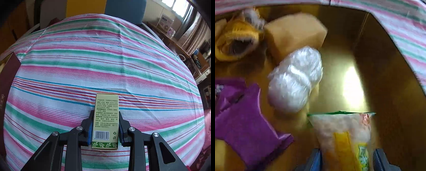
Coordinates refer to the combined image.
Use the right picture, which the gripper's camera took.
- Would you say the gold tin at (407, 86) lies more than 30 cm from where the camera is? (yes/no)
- No.
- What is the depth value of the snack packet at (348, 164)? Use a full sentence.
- Looking through the camera, the snack packet at (348, 164) is about 9.4 cm away.
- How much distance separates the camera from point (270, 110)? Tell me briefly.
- By my estimate, point (270, 110) is 15.6 cm from the camera.
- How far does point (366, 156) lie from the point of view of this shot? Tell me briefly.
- Along the camera's viewing axis, point (366, 156) is 9.8 cm out.
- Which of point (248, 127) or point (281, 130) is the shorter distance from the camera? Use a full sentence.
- Of the two, point (248, 127) and point (281, 130), the one nearest the camera is point (248, 127).
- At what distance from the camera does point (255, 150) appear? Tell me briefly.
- The range from the camera to point (255, 150) is 10.0 cm.
